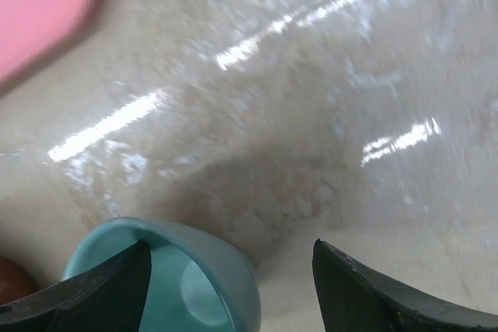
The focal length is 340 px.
If the goal is clearance from the pink tray at [1, 34], is the correct sideways move for the gripper right or left?
a: left
b: right
Answer:
b
Toward the teal mug at [201, 318]: must the pink tray at [1, 34] shift left or right in the frame?
a: left
b: right
Answer:
b
What vertical direction in the picture is the teal mug at [201, 318] from the pink tray at [1, 34], up or down?
a: up
b: down
Answer:
b
